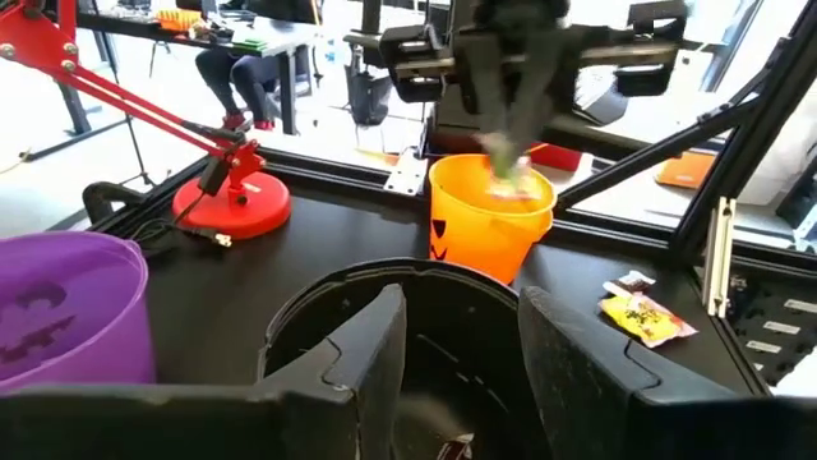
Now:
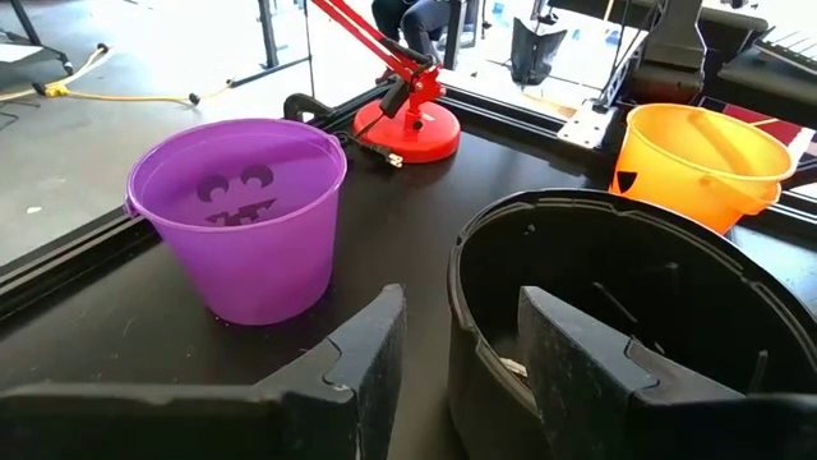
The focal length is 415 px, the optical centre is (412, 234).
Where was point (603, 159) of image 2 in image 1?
[425, 203]
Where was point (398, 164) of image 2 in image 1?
[227, 243]
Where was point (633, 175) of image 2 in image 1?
[444, 223]
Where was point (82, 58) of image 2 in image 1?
out of view
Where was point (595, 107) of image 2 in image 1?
[415, 155]
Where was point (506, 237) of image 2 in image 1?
[322, 318]
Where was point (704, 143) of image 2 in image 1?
[497, 183]
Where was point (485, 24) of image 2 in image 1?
[317, 75]
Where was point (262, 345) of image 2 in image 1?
out of view
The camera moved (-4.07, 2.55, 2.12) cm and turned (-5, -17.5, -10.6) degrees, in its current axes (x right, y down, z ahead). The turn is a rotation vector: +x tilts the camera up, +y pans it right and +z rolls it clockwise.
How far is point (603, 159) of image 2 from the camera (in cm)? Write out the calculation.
Match in image 1: (425, 203)
Lens distortion: small
With the camera's turn undone = (425, 203) rotated by (5, 17.5, 10.6) degrees = (567, 179)
Disparity in x = 567 − 603 = -36 px
Pixels from centre = 567 − 412 = 155 px
Depth = (focal length × move right − pixels from centre × move ahead) ÷ disparity = (415 × (-4.07) − 155 × 2.12) ÷ (-36) = (-1689.05 − 328.6) ÷ (-36) = -2017.65 ÷ (-36) = 56.0 cm
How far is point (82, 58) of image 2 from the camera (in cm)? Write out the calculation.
Match in image 1: out of view, so can't triangulate
Depth by eye ≈ 270.2 cm
